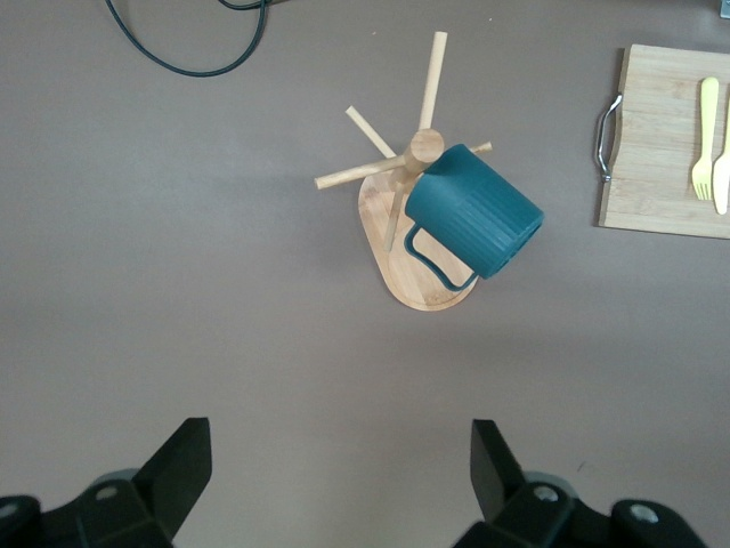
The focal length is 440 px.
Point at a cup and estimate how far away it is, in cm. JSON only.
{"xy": [462, 202], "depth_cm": 34.8}
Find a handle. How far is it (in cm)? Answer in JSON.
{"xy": [619, 97], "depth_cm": 58.6}
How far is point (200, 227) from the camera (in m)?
0.607
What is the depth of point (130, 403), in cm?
63.4
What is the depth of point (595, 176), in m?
0.612
